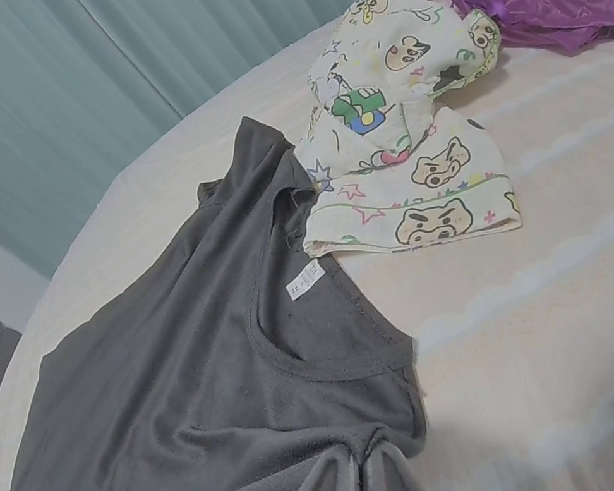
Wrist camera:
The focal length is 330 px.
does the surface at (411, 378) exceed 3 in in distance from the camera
Yes
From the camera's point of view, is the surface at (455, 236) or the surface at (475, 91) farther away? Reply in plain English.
The surface at (475, 91) is further away.
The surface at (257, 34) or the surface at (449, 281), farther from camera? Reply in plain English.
I think the surface at (257, 34).
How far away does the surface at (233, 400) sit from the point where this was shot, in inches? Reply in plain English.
It's roughly 7.7 in from the lens.
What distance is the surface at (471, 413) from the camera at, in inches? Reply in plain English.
4.8 in or so.
